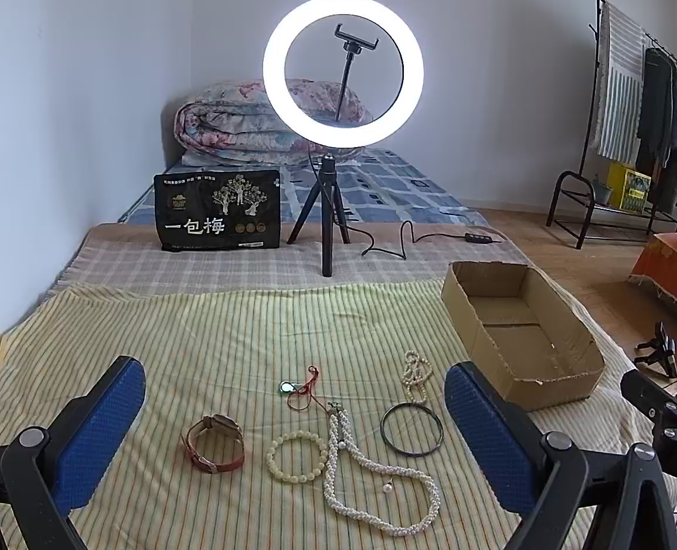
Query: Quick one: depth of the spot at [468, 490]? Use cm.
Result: 28.8 centimetres
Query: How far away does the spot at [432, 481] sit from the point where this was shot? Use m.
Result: 0.295 metres
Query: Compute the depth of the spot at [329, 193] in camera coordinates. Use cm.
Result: 61.0 centimetres
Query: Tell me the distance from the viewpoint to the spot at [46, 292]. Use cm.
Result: 45.6 centimetres
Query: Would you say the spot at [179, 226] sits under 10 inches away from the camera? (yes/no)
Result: no
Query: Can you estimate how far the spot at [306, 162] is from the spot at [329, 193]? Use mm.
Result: 770 millimetres
